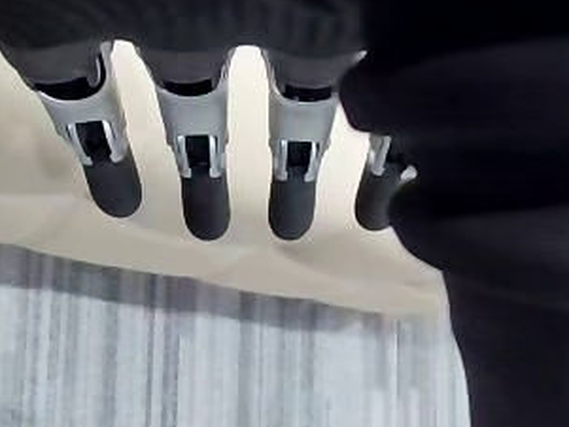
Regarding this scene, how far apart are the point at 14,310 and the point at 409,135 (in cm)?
64.6

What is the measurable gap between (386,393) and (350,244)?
523 millimetres

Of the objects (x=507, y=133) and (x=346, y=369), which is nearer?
(x=507, y=133)

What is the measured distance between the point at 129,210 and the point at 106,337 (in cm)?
55.0

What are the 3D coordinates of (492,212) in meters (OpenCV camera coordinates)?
(0.022, 0.000, 0.060)

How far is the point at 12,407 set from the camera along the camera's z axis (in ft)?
1.954

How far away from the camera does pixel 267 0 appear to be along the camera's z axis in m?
0.073

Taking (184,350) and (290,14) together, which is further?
(184,350)

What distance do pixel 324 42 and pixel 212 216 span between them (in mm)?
97

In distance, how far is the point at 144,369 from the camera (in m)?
0.698

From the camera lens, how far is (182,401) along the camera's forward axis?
71.8cm

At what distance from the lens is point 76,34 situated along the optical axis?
0.091 meters

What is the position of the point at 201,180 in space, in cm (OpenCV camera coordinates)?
(-2.3, -0.9, 16.5)

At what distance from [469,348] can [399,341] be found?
0.955 metres

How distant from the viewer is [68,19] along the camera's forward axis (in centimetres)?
8.6

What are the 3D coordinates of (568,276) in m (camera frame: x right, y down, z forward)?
(0.029, 0.006, 0.057)

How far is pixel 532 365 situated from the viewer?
70mm

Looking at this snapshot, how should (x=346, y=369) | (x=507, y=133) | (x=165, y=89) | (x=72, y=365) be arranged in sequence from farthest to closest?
1. (x=346, y=369)
2. (x=72, y=365)
3. (x=165, y=89)
4. (x=507, y=133)

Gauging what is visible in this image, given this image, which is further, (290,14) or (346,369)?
(346,369)

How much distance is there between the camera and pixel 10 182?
1.193 feet

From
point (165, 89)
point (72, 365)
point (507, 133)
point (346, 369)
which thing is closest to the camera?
point (507, 133)

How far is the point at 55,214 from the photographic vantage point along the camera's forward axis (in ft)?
1.348

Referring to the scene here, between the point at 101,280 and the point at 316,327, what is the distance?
1.130 feet
